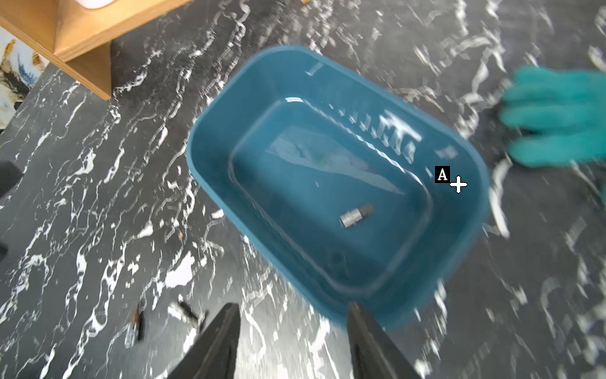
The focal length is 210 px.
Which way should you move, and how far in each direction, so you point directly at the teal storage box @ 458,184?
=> 13.3 centimeters right / 1.6 centimeters up
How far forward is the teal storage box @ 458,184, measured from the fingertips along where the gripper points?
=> 9.5 centimeters
